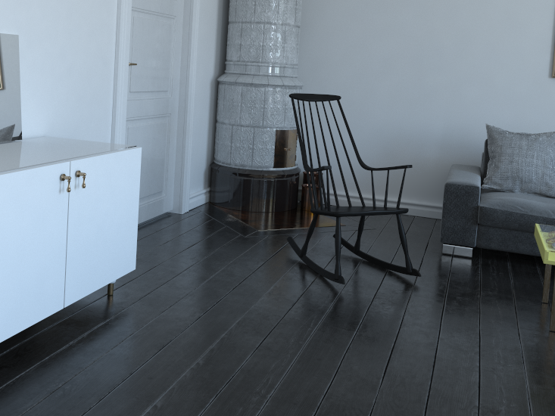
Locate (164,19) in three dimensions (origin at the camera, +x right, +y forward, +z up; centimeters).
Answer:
(-80, 457, 133)

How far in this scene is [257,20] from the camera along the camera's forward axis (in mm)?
5130

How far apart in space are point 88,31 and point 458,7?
10.1ft

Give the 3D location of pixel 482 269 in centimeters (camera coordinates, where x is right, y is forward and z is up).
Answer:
(126, 426, -37)

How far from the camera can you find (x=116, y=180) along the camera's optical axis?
3049 mm

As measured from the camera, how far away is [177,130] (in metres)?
5.01

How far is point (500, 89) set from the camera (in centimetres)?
530

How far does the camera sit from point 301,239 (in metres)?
4.65

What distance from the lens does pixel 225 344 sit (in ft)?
9.43

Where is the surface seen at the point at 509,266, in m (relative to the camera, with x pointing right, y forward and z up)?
(1.48, 4.43, -0.36)

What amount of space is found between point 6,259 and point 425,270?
101 inches

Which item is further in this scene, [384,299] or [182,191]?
[182,191]

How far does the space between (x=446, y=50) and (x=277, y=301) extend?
2.94 m

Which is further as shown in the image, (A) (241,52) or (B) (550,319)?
(A) (241,52)

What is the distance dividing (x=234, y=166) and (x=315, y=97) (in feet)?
4.08

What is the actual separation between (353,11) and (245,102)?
49.4 inches

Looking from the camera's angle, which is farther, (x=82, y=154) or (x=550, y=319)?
(x=82, y=154)

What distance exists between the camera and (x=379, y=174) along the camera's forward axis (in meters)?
5.71

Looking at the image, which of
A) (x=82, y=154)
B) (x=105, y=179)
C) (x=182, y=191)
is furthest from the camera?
(x=82, y=154)

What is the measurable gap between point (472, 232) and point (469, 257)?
0.56 feet

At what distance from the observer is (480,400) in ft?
8.47

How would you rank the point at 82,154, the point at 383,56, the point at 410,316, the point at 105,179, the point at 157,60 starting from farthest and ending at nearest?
the point at 82,154 > the point at 383,56 > the point at 157,60 > the point at 410,316 > the point at 105,179

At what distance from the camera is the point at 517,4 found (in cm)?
514
